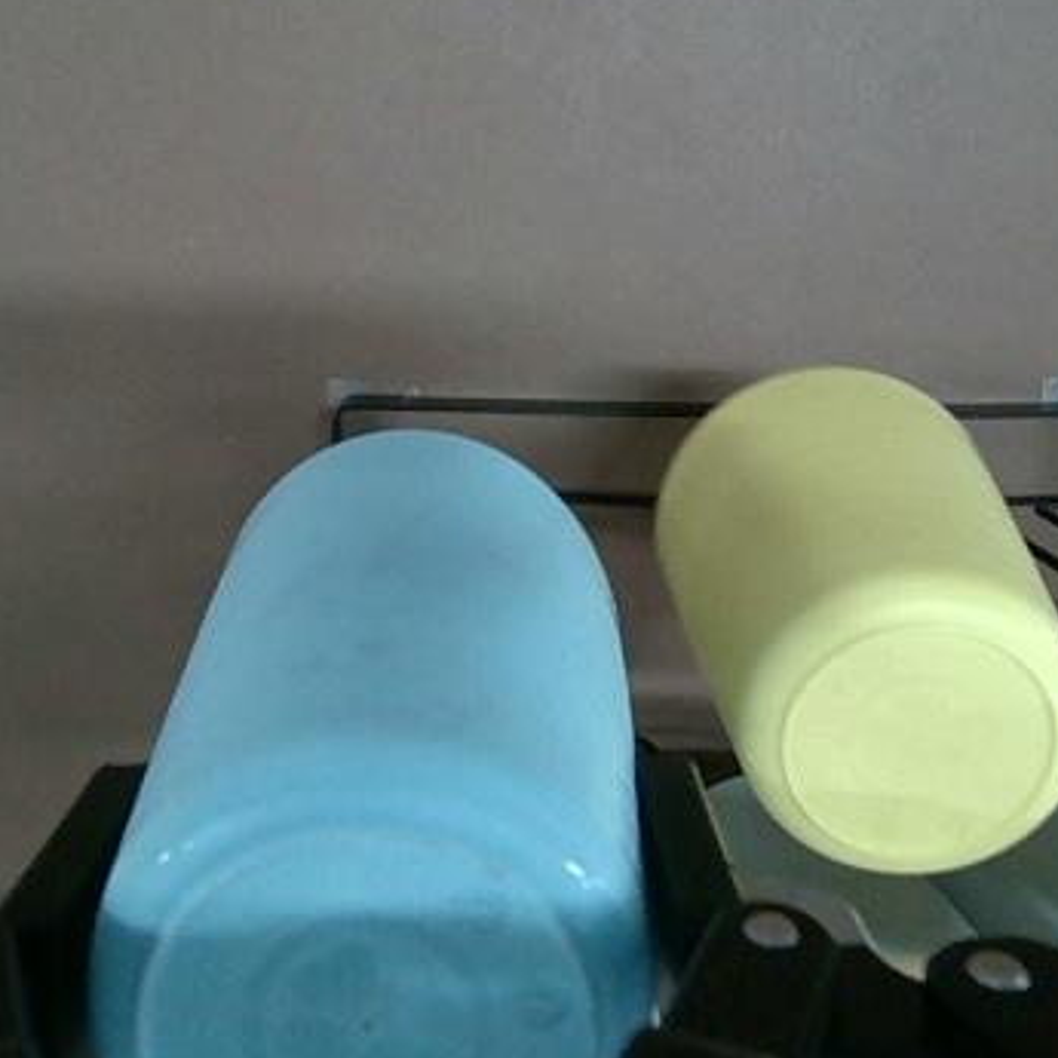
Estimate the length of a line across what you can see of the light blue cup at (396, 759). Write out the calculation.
Actual span ≈ 5.4 cm
Edges: (154, 759), (633, 759)
Apparent span = 633 − 154 = 479 px
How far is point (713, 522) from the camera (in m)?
0.25
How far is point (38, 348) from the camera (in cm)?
34.3
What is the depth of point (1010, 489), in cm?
35.6
